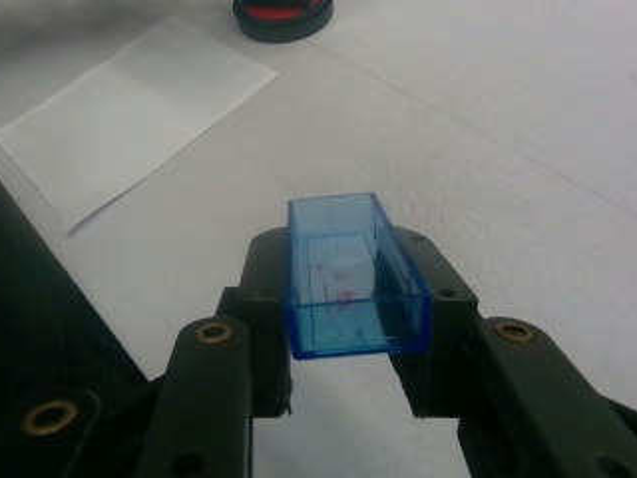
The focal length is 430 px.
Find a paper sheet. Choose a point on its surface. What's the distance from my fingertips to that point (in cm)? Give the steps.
Where the fingertips would meet: at (332, 263), depth ~ 11.2 cm
Paper sheet: at (100, 134), depth ~ 25.9 cm
Ahead = object depth - fingertip depth = 25.9 - 11.2 = 14.7 cm
Right of the fingertips ~ -12.7 cm
Down from the fingertips ~ -6.9 cm
Straight-line distance = sqrt(ahead**2 + right**2 + down**2) = sqrt(14.7**2 + (-12.7)**2 + (-6.9)**2) = 20.6 cm
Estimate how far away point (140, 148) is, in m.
0.249
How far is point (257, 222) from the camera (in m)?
0.214
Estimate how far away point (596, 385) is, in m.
0.158
